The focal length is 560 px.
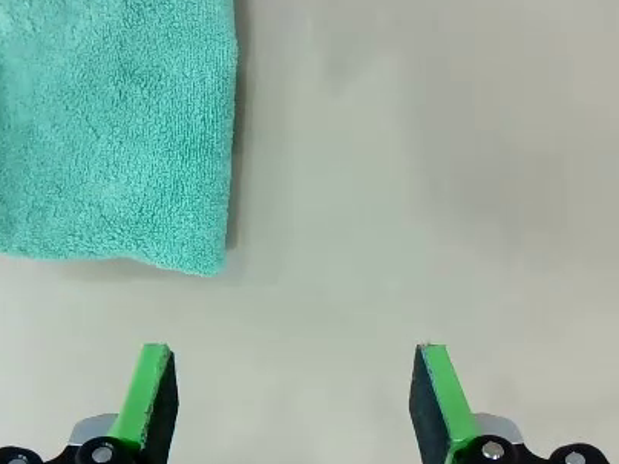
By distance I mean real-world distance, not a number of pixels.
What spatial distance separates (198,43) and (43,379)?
0.287 meters

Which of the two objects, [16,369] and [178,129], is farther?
[16,369]

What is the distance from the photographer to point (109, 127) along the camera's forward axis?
277mm

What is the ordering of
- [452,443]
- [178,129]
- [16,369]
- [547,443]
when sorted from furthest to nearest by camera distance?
[16,369] → [547,443] → [178,129] → [452,443]

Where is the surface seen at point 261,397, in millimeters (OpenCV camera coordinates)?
(-29, 103, 337)

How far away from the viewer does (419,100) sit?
10.01 inches

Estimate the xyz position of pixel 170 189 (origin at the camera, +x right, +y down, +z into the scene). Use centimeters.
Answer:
(-7.0, -2.2, 27.5)

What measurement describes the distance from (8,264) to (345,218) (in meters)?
0.241

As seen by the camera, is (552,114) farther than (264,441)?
No

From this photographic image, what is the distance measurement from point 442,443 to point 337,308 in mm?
190

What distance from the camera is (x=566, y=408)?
29.2 cm

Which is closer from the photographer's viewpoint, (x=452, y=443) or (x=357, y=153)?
(x=452, y=443)

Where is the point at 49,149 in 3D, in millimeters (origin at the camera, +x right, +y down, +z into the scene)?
(-145, -46, 287)

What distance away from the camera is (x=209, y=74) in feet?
0.842

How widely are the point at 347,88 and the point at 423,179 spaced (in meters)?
0.058

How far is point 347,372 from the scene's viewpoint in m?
0.316

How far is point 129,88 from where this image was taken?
266 millimetres

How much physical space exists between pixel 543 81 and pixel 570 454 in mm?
188

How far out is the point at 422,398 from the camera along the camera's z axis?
13.6cm

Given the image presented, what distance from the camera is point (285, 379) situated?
0.328 meters

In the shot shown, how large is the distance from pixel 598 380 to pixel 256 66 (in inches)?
10.01

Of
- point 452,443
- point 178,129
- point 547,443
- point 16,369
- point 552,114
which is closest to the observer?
point 452,443

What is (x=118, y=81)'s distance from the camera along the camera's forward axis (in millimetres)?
265
